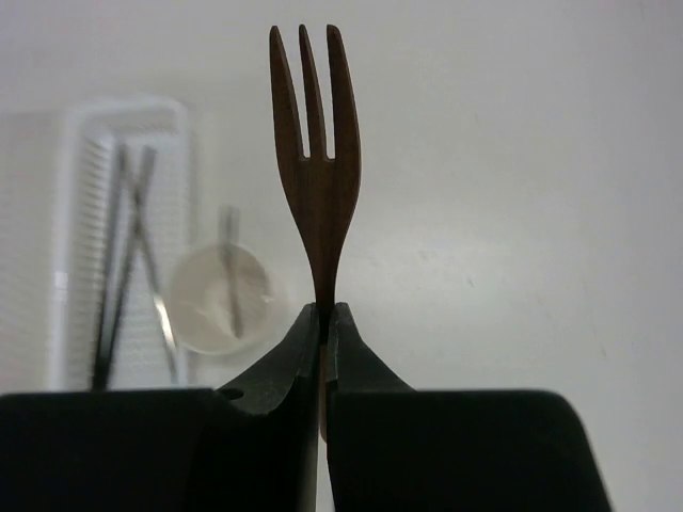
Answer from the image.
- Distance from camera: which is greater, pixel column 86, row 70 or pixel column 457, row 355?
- Pixel column 86, row 70.
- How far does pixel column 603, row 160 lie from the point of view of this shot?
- 37.4 centimetres.
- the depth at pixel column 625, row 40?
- 39.4 centimetres.
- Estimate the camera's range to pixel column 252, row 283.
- 36.1 centimetres.
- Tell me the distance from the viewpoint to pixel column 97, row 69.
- 40.8 centimetres.
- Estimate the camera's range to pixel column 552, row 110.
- 38.4 centimetres.
